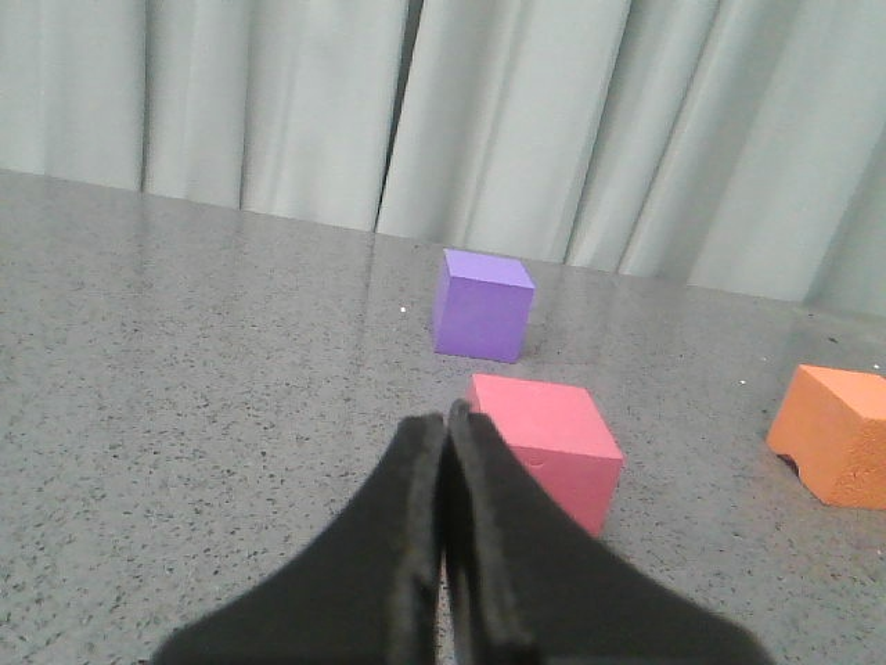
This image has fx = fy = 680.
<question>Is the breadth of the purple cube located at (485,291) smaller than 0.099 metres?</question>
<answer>yes</answer>
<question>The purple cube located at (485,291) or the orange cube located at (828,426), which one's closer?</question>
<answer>the orange cube</answer>
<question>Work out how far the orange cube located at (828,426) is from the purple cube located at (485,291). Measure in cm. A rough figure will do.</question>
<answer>22 centimetres</answer>
